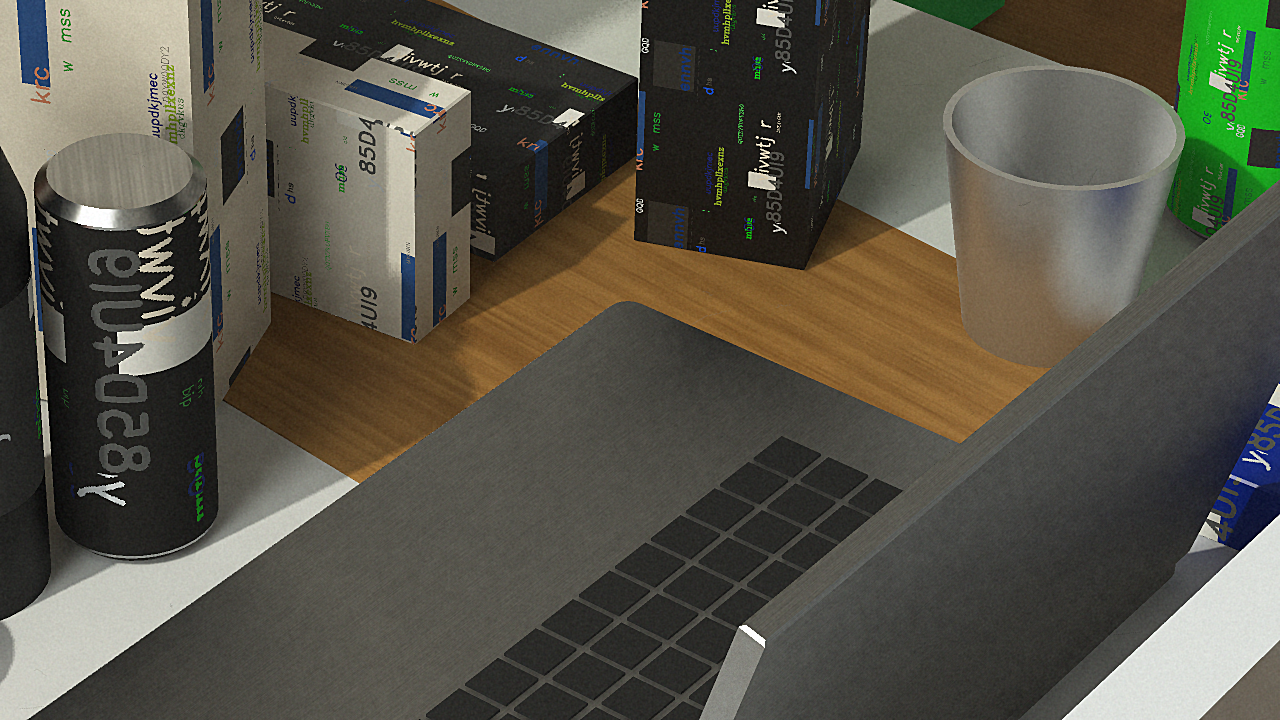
The distance between the lens and the surface at x=384, y=501 is 4.3 ft.
In this image, the depth of the cup located at x=1046, y=234 is roughly 4.5 ft.
In the real scene, the cup located at x=1046, y=234 and the can located at x=128, y=344 are separated by 1.1 ft, point to point.
The depth at the can located at x=128, y=344 is 4.1 ft.
The distance of the surface at x=189, y=202 from the surface at x=87, y=86 is about 0.3 ft.
